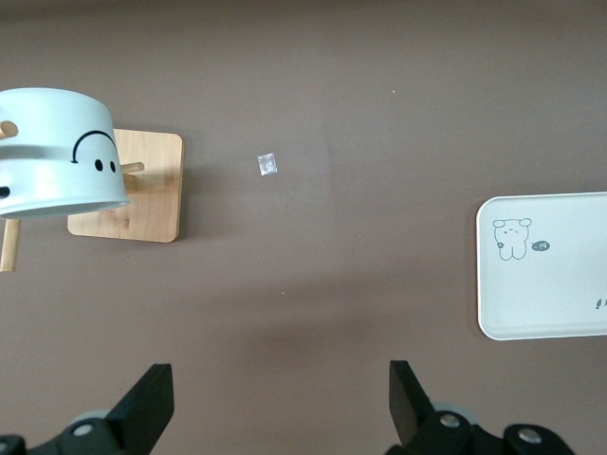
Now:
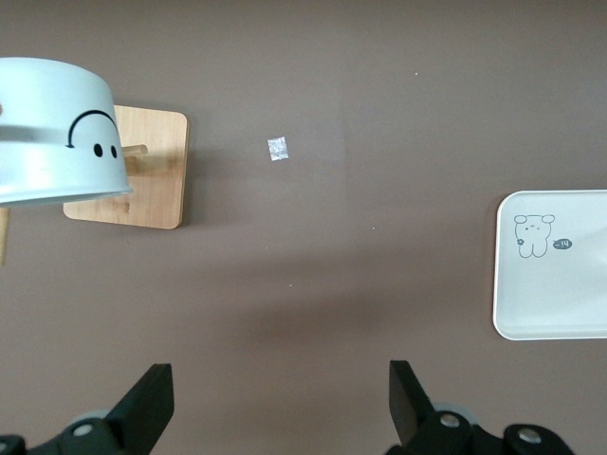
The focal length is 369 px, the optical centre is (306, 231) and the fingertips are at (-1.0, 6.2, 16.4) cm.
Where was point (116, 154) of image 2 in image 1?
[115, 169]
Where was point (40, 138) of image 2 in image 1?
[48, 155]
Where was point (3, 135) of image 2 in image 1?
[16, 153]
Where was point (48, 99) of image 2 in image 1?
[56, 121]
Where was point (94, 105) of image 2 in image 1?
[95, 126]
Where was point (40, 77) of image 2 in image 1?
[49, 103]
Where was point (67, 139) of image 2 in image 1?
[72, 156]
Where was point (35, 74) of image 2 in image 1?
[45, 101]
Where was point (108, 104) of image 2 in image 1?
[108, 126]
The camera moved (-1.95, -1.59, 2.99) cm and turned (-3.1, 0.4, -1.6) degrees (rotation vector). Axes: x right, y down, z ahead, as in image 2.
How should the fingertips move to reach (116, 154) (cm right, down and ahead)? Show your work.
Match in image 1: (115, 169)
Lens distortion: small, but the point shifts too little to triangulate reliably
Depth by eye ≈ 27.3 cm
Right of the camera = (x - centre x) · depth / focal length = (116 - 306) · 27.3 / 369 = -14.1 cm
Down from the camera = (y - centre y) · depth / focal length = (154 - 231) · 27.3 / 369 = -5.7 cm
From the fingertips = (right, down, depth) - fingertips = (-14.1, -5.7, 27.3) - (-1.0, 6.2, 16.4) = (-13.1, -11.9, 10.9) cm
If I closed now, would that point be between the fingertips? no
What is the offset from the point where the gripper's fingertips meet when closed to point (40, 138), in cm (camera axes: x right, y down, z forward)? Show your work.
Match in image 1: (48, 155)
Lens distortion: small
Without the rotation = (48, 155) rotated by (3.1, -0.4, 1.6) degrees = (43, 126)
Shift in y = 126 - 138 = -12 px
Pixels from centre = 126 - 231 = -105 px
Depth = (focal length · move down - pixels from centre · move ahead) / shift = (369 · (-1.59) - (-105) · 2.99) / (-12) = (-586.71 - (-313.95)) / (-12) = -272.76 / (-12) = 22.7 cm
Right of the camera ≈ -16.6 cm
Down from the camera ≈ -5.8 cm
From the fingertips = (right, down, depth) - fingertips = (-16.6, -5.8, 22.7) - (-1.0, 6.2, 16.4) = (-15.6, -12.0, 6.3) cm
If I closed now, would that point be between the fingertips? no
